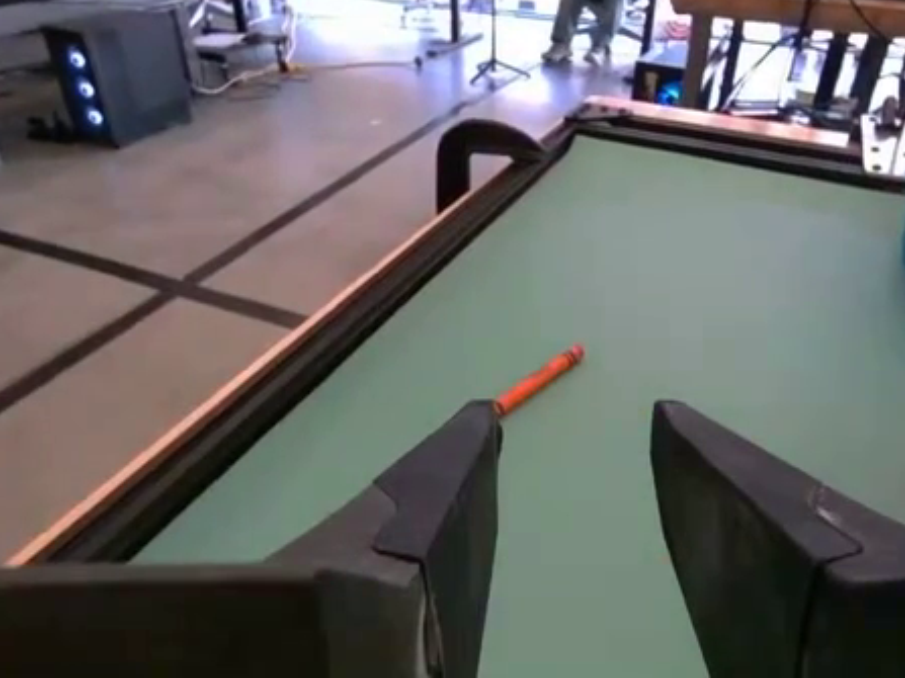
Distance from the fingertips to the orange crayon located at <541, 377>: 0.26 m.
